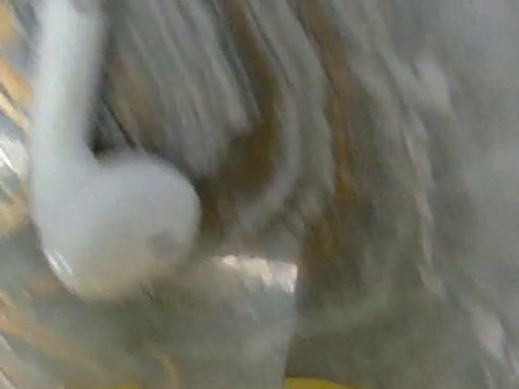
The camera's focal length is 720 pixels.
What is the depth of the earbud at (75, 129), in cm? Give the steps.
Physical span ≈ 3.0 cm
Edges: (38, 48), (146, 281)
Apparent span = sqrt((146 - 38)^2 + (281 - 48)^2) = 257 px
Depth = focal length * physical span / apparent span = 720 * 3.0 / 257 = 8.4 cm
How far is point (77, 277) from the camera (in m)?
0.08
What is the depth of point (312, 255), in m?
0.08
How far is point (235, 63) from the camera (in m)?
0.07
